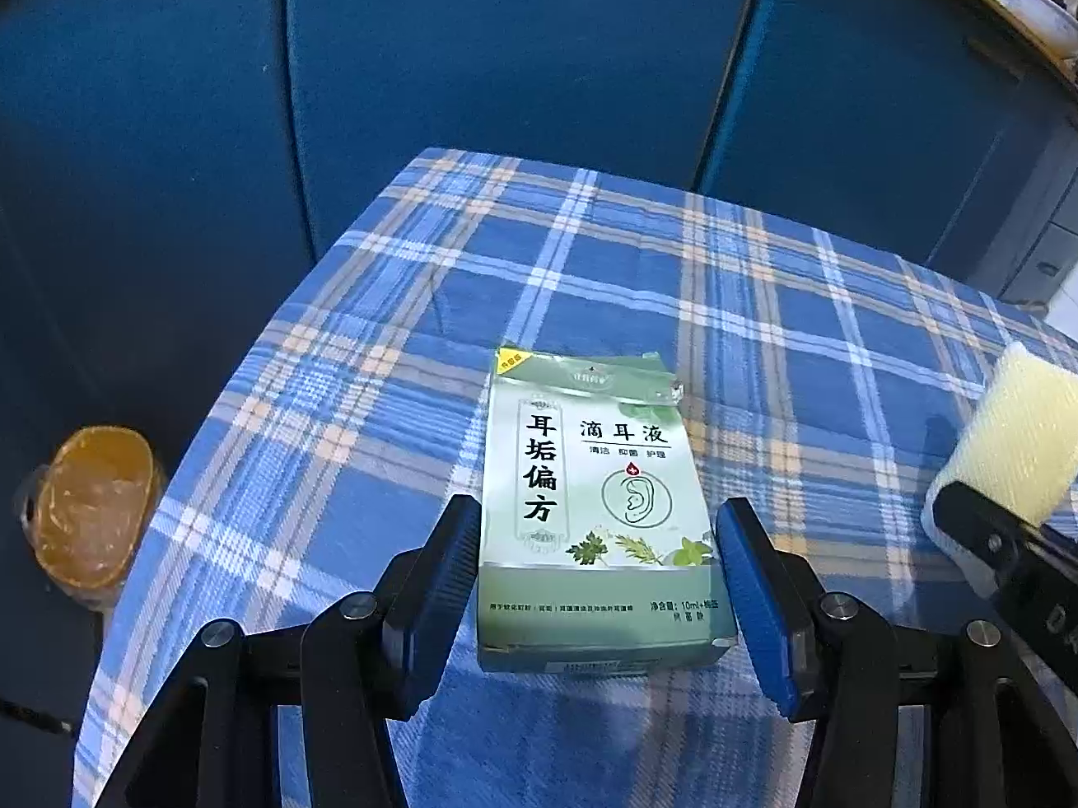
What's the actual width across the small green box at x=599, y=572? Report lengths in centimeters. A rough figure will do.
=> 5
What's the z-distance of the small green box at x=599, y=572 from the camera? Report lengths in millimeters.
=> 104
